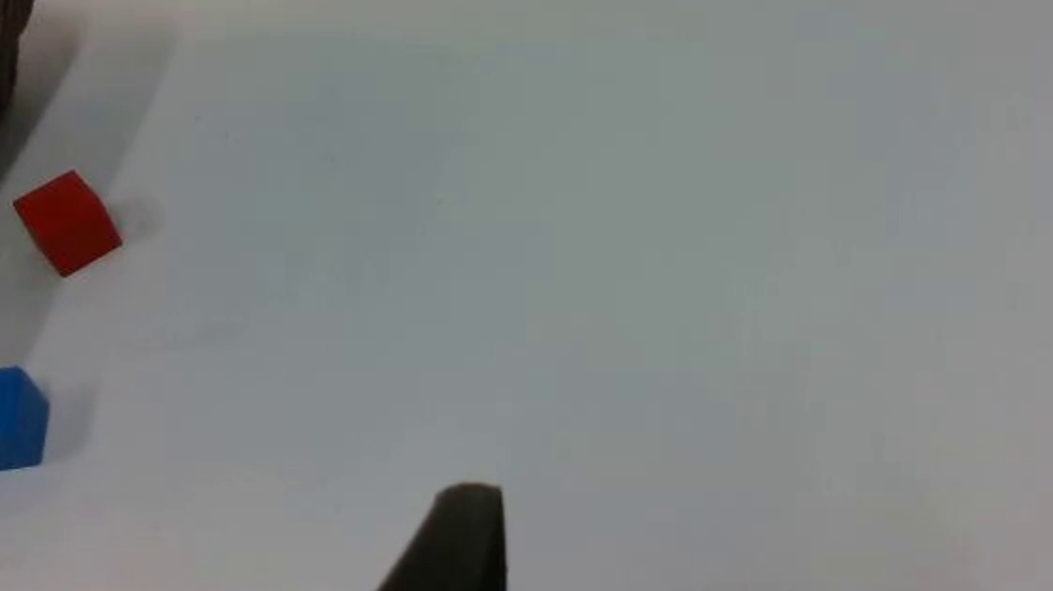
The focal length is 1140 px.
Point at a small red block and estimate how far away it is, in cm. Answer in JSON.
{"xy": [64, 216], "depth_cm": 49.5}
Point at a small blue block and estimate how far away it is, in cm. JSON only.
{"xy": [2, 409], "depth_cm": 43.2}
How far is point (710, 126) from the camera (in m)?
0.558
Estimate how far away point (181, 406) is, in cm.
46.2
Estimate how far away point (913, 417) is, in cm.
44.8
